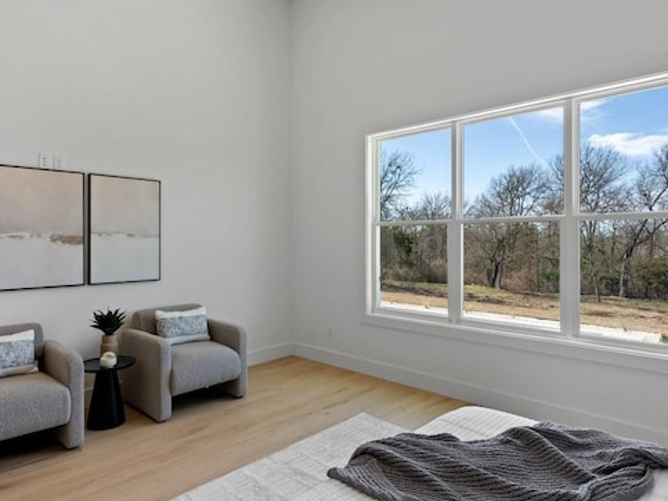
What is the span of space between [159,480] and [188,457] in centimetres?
29

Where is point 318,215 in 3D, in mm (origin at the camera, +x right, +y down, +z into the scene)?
(-179, -407, 5051)

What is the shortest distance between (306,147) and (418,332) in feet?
8.10

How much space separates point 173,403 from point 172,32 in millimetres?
3418

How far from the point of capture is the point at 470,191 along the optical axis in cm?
403

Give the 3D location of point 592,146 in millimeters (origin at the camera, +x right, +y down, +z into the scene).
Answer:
(1926, -783, 3349)

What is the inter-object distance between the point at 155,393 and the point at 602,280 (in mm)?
3440

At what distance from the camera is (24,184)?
10.7 ft

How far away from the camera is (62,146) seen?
350cm

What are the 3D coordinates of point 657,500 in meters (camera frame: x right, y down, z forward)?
(1.06, 0.82, 1.51)

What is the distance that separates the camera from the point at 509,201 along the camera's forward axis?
3799 mm

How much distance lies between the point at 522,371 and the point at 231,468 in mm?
2307

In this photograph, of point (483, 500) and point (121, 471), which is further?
point (121, 471)

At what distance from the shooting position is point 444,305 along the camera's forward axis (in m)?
4.18

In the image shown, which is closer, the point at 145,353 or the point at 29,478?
the point at 29,478

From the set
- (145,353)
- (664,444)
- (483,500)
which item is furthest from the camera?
(145,353)

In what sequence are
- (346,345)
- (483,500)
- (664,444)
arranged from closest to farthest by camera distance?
(483,500) → (664,444) → (346,345)

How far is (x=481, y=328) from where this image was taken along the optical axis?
3.87m

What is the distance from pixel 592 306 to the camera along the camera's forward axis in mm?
3362

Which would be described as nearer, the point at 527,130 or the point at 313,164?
the point at 527,130

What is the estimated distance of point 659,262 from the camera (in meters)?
3.09

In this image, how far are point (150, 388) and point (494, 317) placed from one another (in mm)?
2883

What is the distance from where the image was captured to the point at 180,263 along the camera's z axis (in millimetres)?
4307
